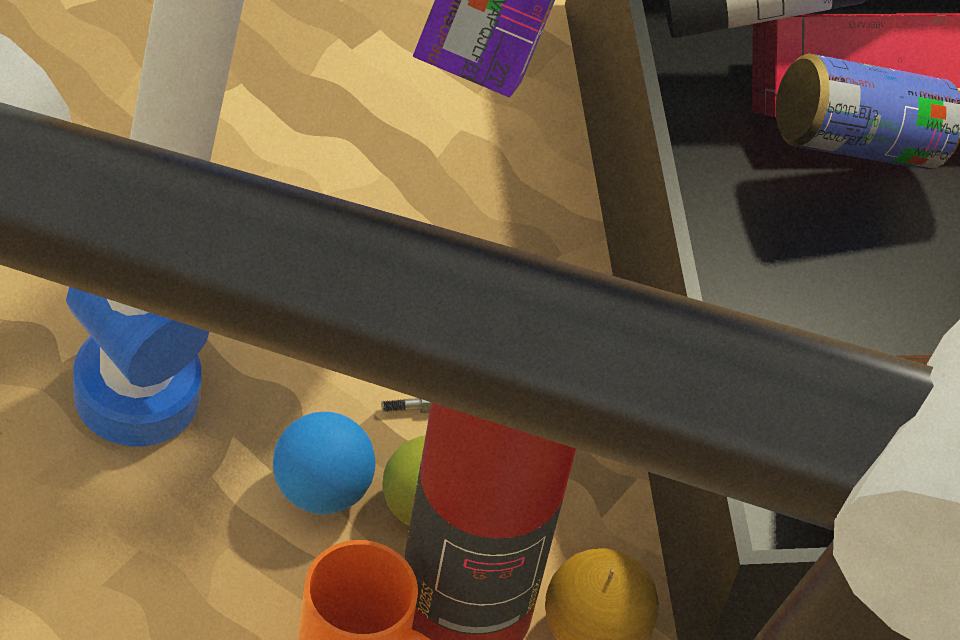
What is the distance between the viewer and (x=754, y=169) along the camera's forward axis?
1.920 metres

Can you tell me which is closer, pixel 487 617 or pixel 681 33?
pixel 487 617

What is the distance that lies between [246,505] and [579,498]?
0.728 feet

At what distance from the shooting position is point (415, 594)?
5.091ft

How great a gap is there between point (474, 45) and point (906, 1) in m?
0.528

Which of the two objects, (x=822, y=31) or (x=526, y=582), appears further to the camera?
(x=822, y=31)

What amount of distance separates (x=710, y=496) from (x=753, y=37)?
48.3 centimetres

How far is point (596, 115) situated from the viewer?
189.3cm

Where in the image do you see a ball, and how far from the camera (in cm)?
(324, 462), 165.6 cm

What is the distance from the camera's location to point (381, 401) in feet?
5.756

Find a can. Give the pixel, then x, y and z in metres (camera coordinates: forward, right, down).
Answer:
(868, 112), at (1.813, 0.271, -0.145)

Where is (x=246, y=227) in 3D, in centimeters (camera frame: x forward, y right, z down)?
(108.4, -9.7, -3.9)

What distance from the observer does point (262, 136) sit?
1889 mm

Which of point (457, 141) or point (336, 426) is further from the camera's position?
point (457, 141)

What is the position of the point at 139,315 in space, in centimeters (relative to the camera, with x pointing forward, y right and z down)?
(163.1, -21.4, -0.3)

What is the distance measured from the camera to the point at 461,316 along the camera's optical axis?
103.4 cm

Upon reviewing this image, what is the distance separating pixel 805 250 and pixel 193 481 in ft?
1.584

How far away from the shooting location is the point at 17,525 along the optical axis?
1.675 meters

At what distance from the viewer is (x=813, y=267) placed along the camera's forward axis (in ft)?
6.140
